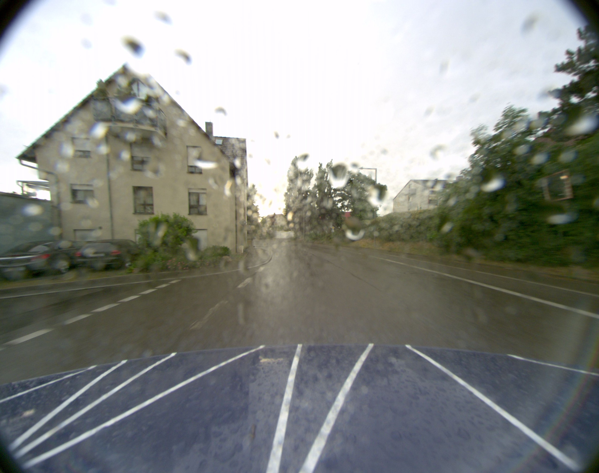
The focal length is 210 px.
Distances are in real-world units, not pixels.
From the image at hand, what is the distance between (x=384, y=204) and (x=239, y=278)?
35.9 metres

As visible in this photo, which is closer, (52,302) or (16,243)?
(52,302)

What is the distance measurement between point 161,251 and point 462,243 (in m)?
15.1

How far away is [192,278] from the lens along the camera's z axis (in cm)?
890

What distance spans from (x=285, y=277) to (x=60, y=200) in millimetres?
14779

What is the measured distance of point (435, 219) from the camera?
1374 centimetres

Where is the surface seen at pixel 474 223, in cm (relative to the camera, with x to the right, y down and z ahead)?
(829, -72, 1002)

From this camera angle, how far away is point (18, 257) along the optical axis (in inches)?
322

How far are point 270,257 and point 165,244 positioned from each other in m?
7.35

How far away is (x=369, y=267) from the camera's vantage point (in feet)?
34.2

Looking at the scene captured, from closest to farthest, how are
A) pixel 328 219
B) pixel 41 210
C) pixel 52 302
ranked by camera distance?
pixel 52 302 → pixel 41 210 → pixel 328 219

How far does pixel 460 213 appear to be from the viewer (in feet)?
36.9

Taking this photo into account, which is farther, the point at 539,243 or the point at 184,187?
the point at 184,187

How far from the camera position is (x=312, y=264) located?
12050 mm

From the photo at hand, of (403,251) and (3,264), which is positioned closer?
(3,264)

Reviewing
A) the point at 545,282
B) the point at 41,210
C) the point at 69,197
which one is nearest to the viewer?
the point at 545,282

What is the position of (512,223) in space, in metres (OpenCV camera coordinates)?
(8.33, -0.59, 8.27)

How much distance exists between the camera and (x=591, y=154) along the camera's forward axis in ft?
21.1

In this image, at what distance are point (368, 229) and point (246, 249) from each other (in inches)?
655

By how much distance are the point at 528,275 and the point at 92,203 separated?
21942mm

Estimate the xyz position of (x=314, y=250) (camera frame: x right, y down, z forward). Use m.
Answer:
(1.55, 1.34, 24.10)

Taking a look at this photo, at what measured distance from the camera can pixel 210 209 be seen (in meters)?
14.3

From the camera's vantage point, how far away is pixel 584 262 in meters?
6.52
